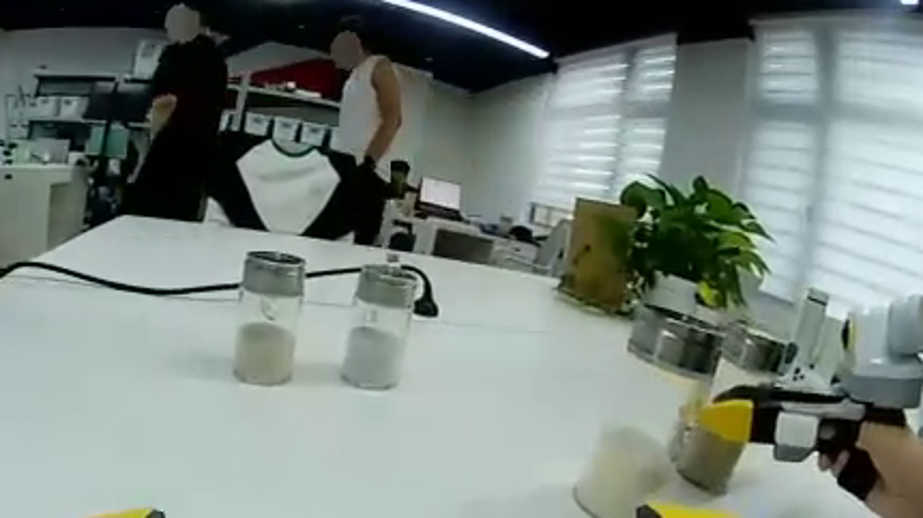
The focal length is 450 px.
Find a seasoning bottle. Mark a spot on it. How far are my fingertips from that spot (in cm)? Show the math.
Where the fingertips would meet: pixel (396, 491), depth ~ 12.4 cm
Seasoning bottle: pixel (273, 276), depth ~ 29.2 cm
Forward = object depth - fingertip depth = 29.2 - 12.4 = 16.8 cm
Right of the fingertips ~ -8.5 cm
Down from the fingertips ~ -7.7 cm
Distance = sqrt(forward**2 + right**2 + down**2) = sqrt(16.8**2 + (-8.5)**2 + (-7.7)**2) = 20.3 cm
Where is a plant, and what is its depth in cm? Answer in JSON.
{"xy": [694, 235], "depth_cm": 78.5}
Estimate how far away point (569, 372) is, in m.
0.487
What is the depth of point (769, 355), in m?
0.239
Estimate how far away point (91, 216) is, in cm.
312.7
